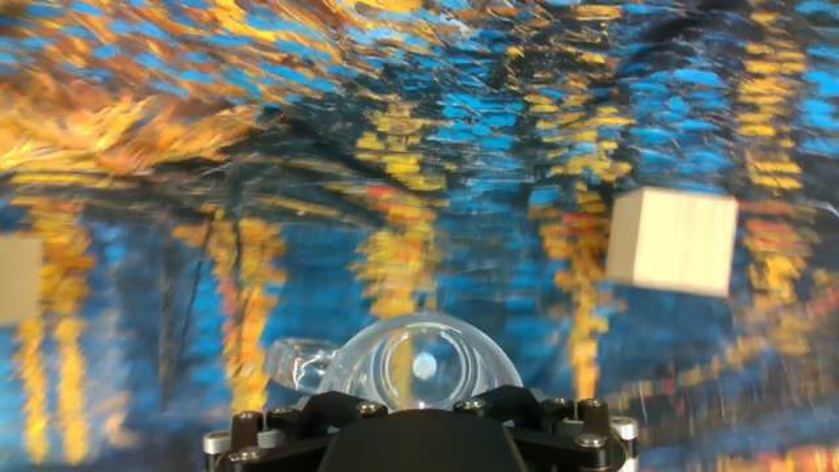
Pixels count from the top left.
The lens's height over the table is 43.2 cm.
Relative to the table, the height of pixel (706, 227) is 5.7 cm.
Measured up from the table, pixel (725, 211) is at 5.7 cm.
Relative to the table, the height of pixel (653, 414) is 0.0 cm.
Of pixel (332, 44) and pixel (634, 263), pixel (634, 263) is higher.
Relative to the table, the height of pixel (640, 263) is 5.6 cm.
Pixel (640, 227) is 5.5 cm above the table.
